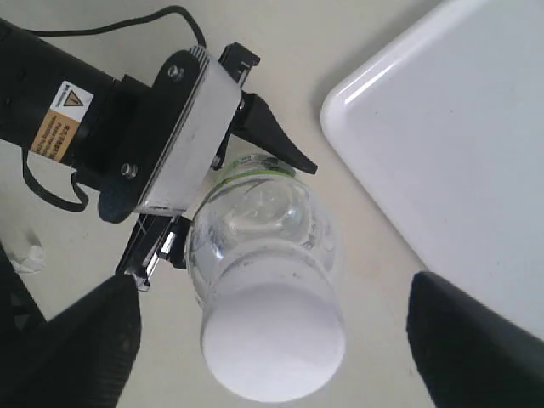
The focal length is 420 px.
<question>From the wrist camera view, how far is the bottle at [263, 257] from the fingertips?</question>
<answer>It's 1.4 cm.</answer>
